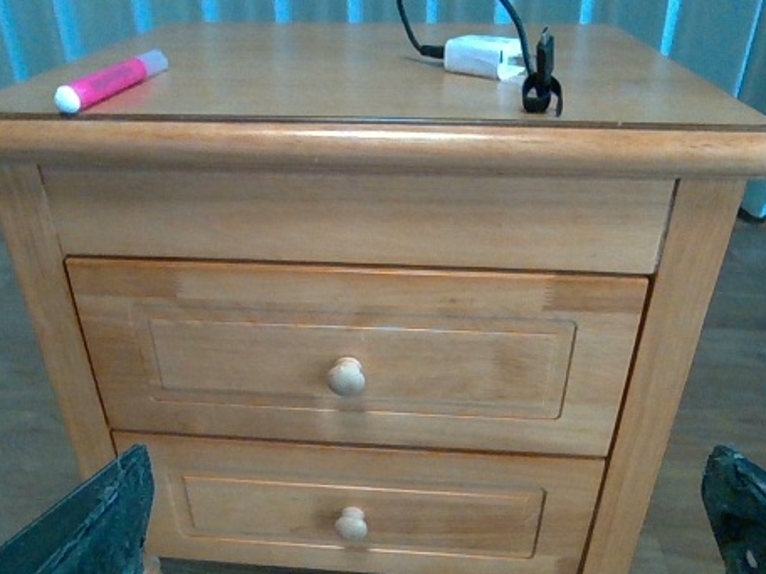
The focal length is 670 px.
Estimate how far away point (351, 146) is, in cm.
36.4
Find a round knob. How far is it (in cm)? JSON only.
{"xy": [346, 380], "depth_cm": 44.1}
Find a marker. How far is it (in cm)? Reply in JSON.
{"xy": [84, 93], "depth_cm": 38.4}
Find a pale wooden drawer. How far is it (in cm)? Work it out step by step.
Pixel: (267, 215)
Edge pixels: (51, 209), (664, 227)
Size in the image = sqrt((664 - 51)^2 + (227 - 209)^2) = 613 px
Actual size: about 36.6 cm
Depth = focal length * actual size / size in the image = 670 * 36.6 / 613 = 40.0 cm
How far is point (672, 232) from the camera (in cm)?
38.1
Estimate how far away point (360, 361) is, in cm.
45.0
